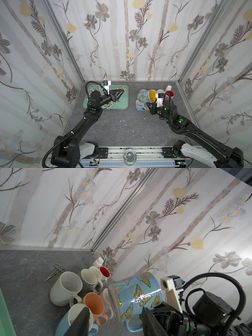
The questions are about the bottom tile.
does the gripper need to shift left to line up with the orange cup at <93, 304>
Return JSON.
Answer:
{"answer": true}
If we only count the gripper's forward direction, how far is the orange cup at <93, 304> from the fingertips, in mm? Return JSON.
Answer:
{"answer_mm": 219}
